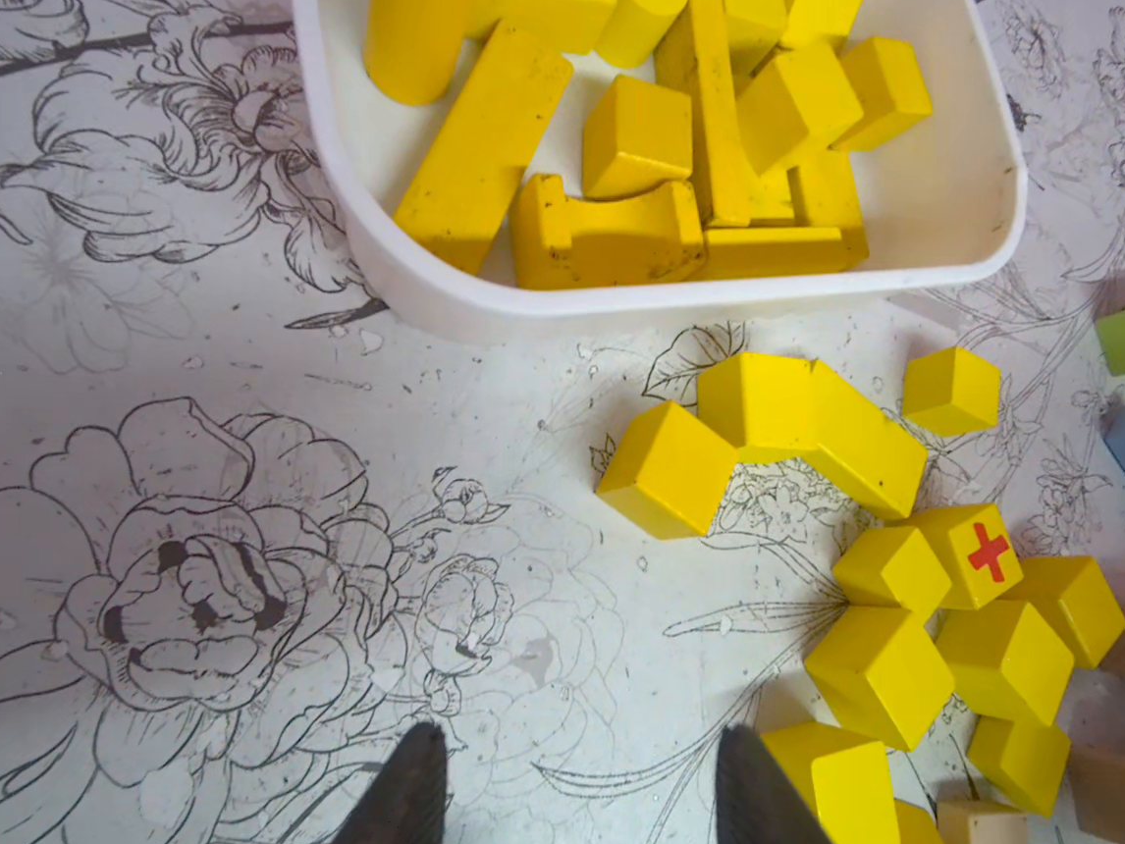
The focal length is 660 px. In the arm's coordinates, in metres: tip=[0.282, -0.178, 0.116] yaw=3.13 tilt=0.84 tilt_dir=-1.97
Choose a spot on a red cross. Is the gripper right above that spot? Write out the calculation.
Red cross: pixel (994, 549)
Where the gripper would land: (441, 682)
Gap right in the image ≈ 0.194 m
Gap up in the image ≈ 0.037 m
Image right, in the arm's axes = (cos(yaw), sin(yaw)) = (cos(3.13), sin(3.13)) = (-1.000, 0.012)
Image up, in the arm's axes = (-sin(yaw), cos(yaw)) = (-0.012, -1.000)
Move = gap right × image right + gap up × image up = 0.194 × (-1.000, 0.012) + 0.037 × (-0.012, -1.000) = (-0.194, -0.035) m
New position = tip + move = (0.282, -0.178) + (-0.194, -0.035) = (0.088, -0.213) m
Length of the move = √((-0.194)² + (-0.035)²) = 0.197 m
Lined up (within 0.02 m)? 0.197 ≥ 0.02, so no
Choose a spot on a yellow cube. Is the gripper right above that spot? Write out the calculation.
Yellow cube: pixel (673, 462)
Where the gripper would land: (441, 682)
Gap right in the image ≈ 0.060 m
Gap up in the image ≈ 0.059 m
Image right, in the arm's axes = (cos(yaw), sin(yaw)) = (cos(3.13), sin(3.13)) = (-1.000, 0.012)
Image up, in the arm's axes = (-sin(yaw), cos(yaw)) = (-0.012, -1.000)
Move = gap right × image right + gap up × image up = 0.060 × (-1.000, 0.012) + 0.059 × (-0.012, -1.000) = (-0.061, -0.058) m
New position = tip + move = (0.282, -0.178) + (-0.061, -0.058) = (0.221, -0.236) m
Length of the move = √((-0.061)² + (-0.058)²) = 0.084 m
Lined up (within 0.02 m)? 0.084 ≥ 0.02, so no
